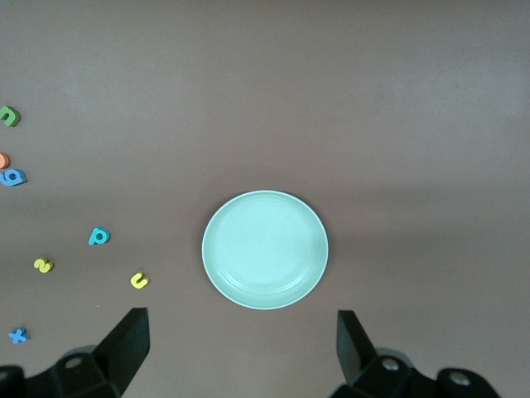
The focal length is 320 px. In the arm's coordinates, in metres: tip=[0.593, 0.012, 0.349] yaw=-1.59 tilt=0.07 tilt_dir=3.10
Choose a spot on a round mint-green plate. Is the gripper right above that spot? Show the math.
Round mint-green plate: at (266, 240)
Spot straight below the gripper: (258, 199)
Offset right in the picture ≈ 0.012 m
Offset up in the picture ≈ -0.069 m
Picture right, in the arm's axes = (cos(yaw), sin(yaw)) = (cos(-1.59), sin(-1.59)) = (-0.019, -1.000)
Picture up, in the arm's axes = (-sin(yaw), cos(yaw)) = (1.000, -0.019)
Move = offset right × picture right + offset up × picture up = 0.012 × (-0.019, -1.000) + (-0.069) × (1.000, -0.019) = (-0.069, -0.011) m
New position = tip + move = (0.593, 0.012) + (-0.069, -0.011) = (0.524, 0.001) m
Distance to move = √((-0.069)² + (-0.011)²) = 0.070 m
Lined up (within 0.02 m)? 0.070 ≥ 0.02, so no
